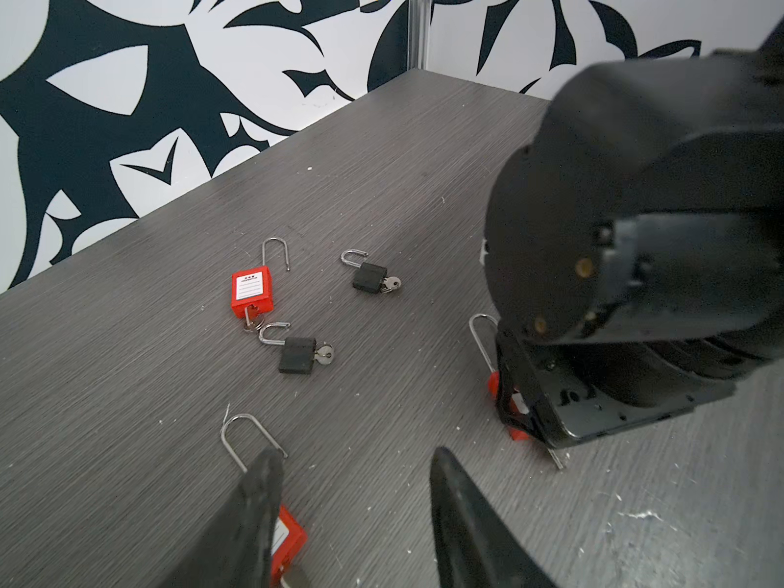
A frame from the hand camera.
How far are the gripper fingertips from the lock at <289, 537>?
(A) 157 mm
(B) 293 mm
(C) 548 mm
(D) 1025 mm
Answer:
(A)
